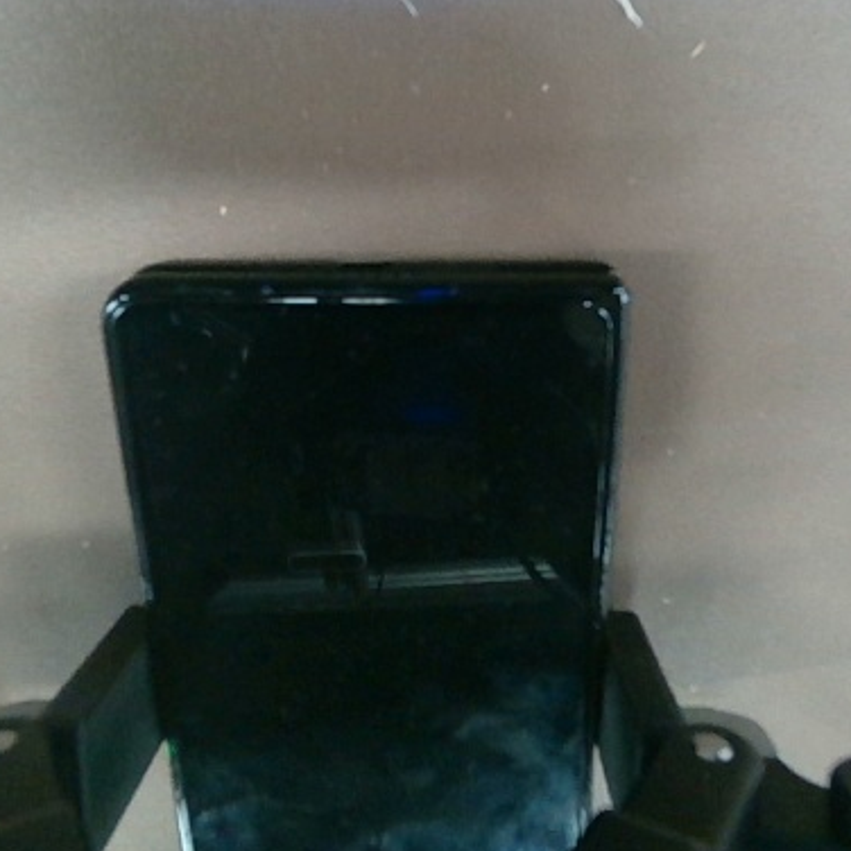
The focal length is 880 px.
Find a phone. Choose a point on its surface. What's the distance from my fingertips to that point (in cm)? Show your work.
Where the fingertips would meet: at (389, 643), depth ≈ 16.4 cm
Phone: at (367, 447), depth ≈ 12.5 cm
Forward = object depth − fingertip depth = 12.5 − 16.4 = -3.9 cm
Right of the fingertips ≈ -0.1 cm
Down from the fingertips ≈ -4.2 cm
Distance = √(forward² + right² + down²) = √((-3.9)² + (-0.1)² + (-4.2)²) = 5.7 cm
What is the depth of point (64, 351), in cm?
13.0
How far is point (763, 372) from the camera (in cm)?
13.1
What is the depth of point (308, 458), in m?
0.126
